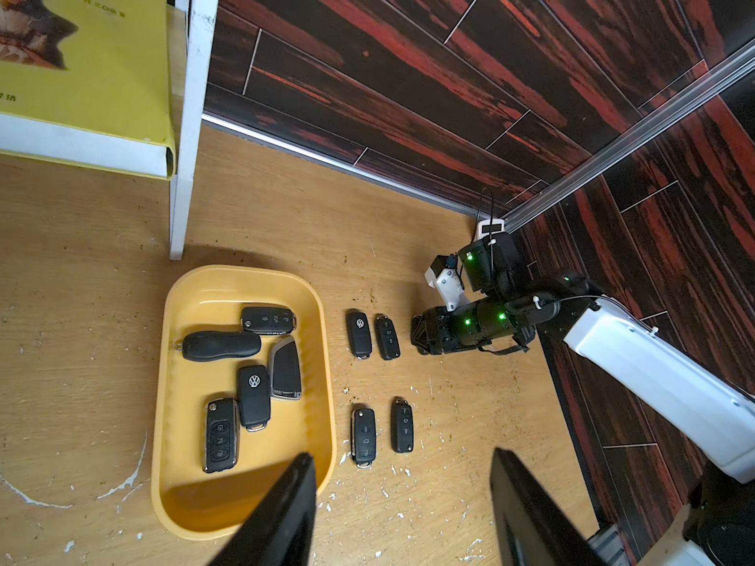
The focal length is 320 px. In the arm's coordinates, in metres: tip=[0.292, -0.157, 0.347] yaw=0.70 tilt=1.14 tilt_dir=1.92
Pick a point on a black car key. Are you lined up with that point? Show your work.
Black car key: pixel (254, 386)
Going straight down, the gripper lands at: (206, 488)
Offset right in the picture: about 0.021 m
Offset up in the picture: about 0.096 m
Picture right, in the arm's axes = (cos(yaw), sin(yaw)) = (cos(0.70), sin(0.70)) = (0.765, 0.644)
Picture up, in the arm's axes = (-sin(yaw), cos(yaw)) = (-0.644, 0.765)
Move = offset right * picture right + offset up * picture up = 0.021 * (0.765, 0.644) + 0.096 * (-0.644, 0.765) = (-0.046, 0.087) m
New position = tip + move = (0.292, -0.157) + (-0.046, 0.087) = (0.246, -0.070) m
Distance to move = sqrt((-0.046)^2 + 0.087^2) = 0.098 m
Lined up (within 0.02 m)? 0.098 >= 0.02, so no
